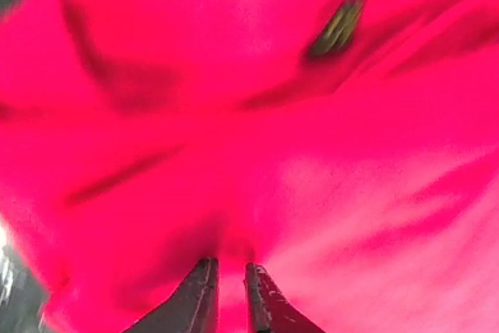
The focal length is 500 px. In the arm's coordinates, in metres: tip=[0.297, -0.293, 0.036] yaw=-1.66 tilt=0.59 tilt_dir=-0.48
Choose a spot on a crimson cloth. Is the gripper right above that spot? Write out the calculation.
Crimson cloth: at (147, 130)
Going straight down, the gripper lands at: (223, 261)
Error right in the picture ≈ -0.022 m
Error up in the picture ≈ 0.042 m
Picture right, in the arm's axes = (cos(yaw), sin(yaw)) = (cos(-1.66), sin(-1.66)) = (-0.089, -0.996)
Picture up, in the arm's axes = (-sin(yaw), cos(yaw)) = (0.996, -0.089)
Move = error right × picture right + error up × picture up = -0.022 × (-0.089, -0.996) + 0.042 × (0.996, -0.089) = (0.044, 0.018) m
New position = tip + move = (0.297, -0.293) + (0.044, 0.018) = (0.341, -0.275) m
Length of the move = √(0.044² + 0.018²) = 0.048 m
Lined up (within 0.02 m)? 0.048 ≥ 0.02, so no
